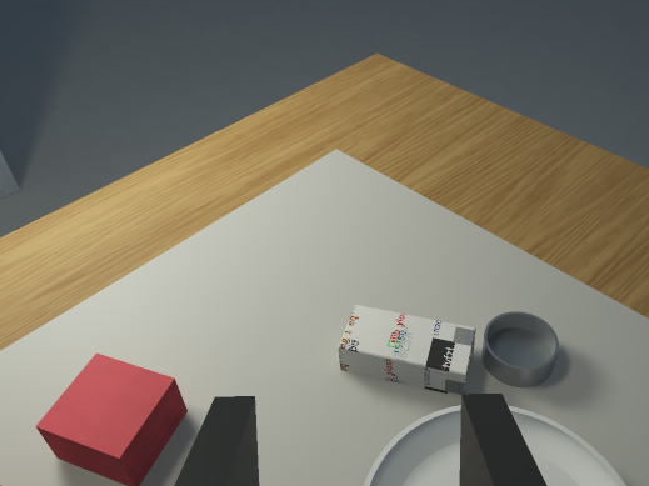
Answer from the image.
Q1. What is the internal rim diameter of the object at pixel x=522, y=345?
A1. 40 millimetres

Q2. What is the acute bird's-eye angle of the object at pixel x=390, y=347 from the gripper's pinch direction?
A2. 17°

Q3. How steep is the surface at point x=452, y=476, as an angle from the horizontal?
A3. 0°

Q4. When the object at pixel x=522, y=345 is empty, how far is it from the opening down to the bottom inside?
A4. 13 millimetres

